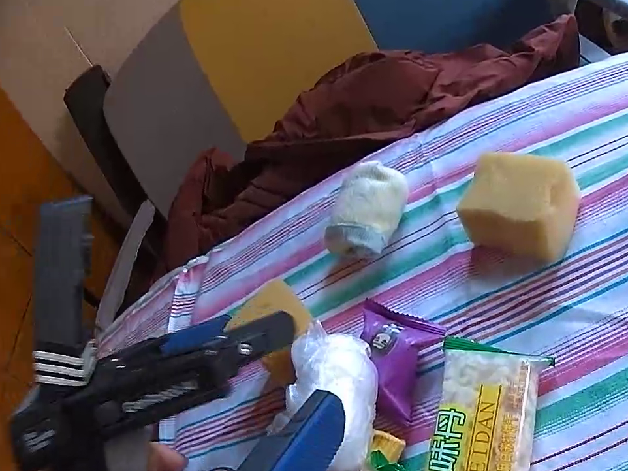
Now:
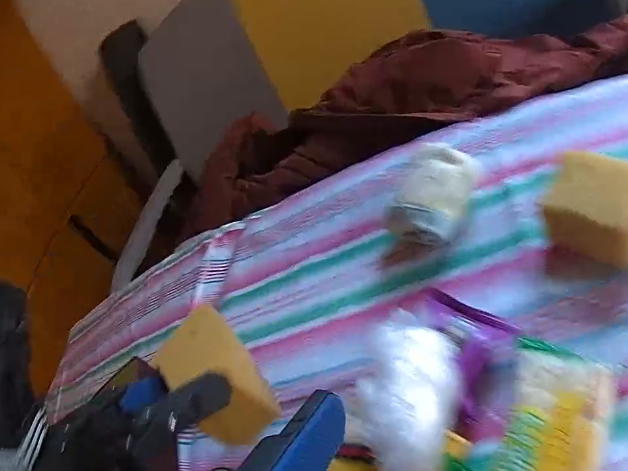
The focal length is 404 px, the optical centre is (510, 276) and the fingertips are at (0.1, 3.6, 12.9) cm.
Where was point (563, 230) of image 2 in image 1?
[482, 231]
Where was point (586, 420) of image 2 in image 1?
[510, 413]
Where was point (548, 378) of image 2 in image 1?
[474, 375]
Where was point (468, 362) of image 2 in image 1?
[401, 366]
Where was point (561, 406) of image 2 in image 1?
[485, 401]
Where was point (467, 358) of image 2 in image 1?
[400, 363]
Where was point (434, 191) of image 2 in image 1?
[365, 208]
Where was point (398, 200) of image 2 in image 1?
[333, 220]
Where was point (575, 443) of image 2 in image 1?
[500, 437]
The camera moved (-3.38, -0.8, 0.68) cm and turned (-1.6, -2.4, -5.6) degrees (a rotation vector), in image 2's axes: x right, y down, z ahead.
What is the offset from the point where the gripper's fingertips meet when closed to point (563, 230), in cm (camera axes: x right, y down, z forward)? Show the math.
Match in image 1: (482, 231)
Lens distortion: small
Corrected for the turn = (482, 231) rotated by (1.6, 2.4, 5.6) degrees = (504, 218)
Parallax in x = 504 − 563 = -59 px
Pixels from centre = 504 − 510 = -6 px
Depth = (focal length × move right − pixels from centre × move ahead) / parallax = (404 × (-3.38) − (-6) × 0.68) / (-59) = (-1365.52 − (-4.08)) / (-59) = -1361.44 / (-59) = 23.1 cm
Right of the camera = (x − centre x) × depth / focal length = (563 − 510) × 23.1 / 404 = 3.0 cm
Down from the camera = (y − centre y) × depth / focal length = (230 − 276) × 23.1 / 404 = -2.6 cm
Offset = (right, down, depth) − fingertips = (3.0, -2.6, 23.1) − (0.1, 3.6, 12.9) = (2.9, -6.2, 10.2) cm
Would the fingertips close on that exact spot? no
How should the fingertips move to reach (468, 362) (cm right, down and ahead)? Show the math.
Match in image 1: (401, 366)
Lens distortion: too large to triangulate
Depth ≈ 20.0 cm
Right of the camera = (x − centre x) × depth / focal length = (468 − 510) × 20.0 / 404 = -2.1 cm
Down from the camera = (y − centre y) × depth / focal length = (362 − 276) × 20.0 / 404 = 4.3 cm
Offset = (right, down, depth) − fingertips = (-2.1, 4.3, 20.0) − (0.1, 3.6, 12.9) = (-2.2, 0.7, 7.1) cm
Would the fingertips close on that exact spot? no
